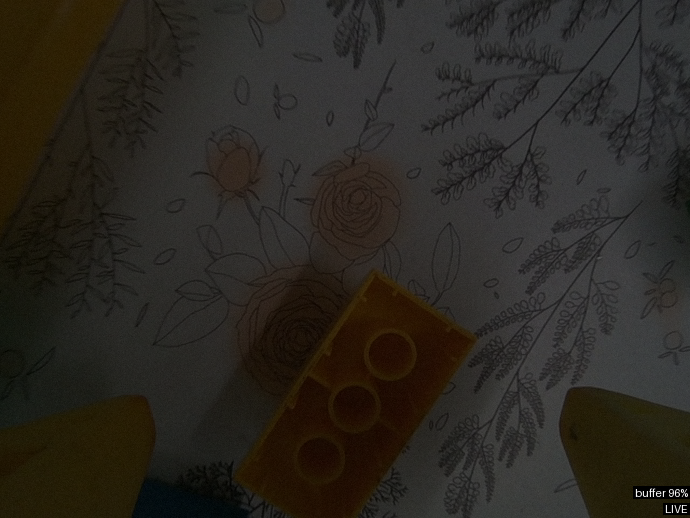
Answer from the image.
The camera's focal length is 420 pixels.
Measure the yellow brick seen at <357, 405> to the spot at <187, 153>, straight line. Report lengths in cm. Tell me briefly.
~8.8 centimeters
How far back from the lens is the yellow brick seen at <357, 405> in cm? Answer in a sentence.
I'd estimate 11.0 centimeters.
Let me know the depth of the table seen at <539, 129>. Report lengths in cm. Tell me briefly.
Approximately 12.6 centimeters.
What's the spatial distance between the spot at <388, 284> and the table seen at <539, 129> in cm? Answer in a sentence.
It comes to 6.9 centimeters.
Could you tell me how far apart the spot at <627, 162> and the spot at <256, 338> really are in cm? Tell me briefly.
roughly 12.5 centimeters
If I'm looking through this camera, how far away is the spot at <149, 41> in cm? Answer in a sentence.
It's about 12.5 centimeters away.
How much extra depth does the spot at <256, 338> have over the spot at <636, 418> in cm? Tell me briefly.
About 5.3 centimeters.
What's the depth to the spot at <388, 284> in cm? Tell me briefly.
Approximately 10.7 centimeters.
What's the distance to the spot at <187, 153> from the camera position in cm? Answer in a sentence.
The spot at <187, 153> sits about 12.6 centimeters away.
